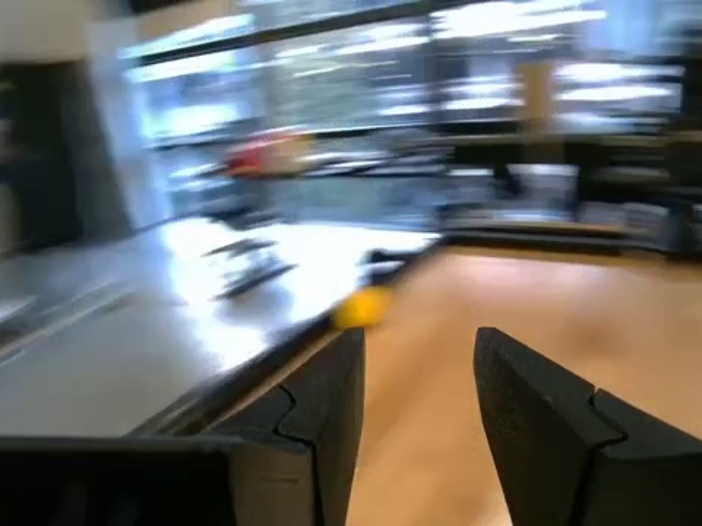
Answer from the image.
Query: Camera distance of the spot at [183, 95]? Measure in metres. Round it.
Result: 3.9 m
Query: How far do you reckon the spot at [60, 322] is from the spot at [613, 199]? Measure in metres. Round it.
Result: 2.6 m
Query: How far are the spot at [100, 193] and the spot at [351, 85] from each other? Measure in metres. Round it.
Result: 2.0 m
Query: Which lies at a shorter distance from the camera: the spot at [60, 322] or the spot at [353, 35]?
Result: The spot at [60, 322]
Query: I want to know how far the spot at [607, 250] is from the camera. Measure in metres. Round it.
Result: 0.7 m
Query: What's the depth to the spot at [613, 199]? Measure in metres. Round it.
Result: 0.9 m
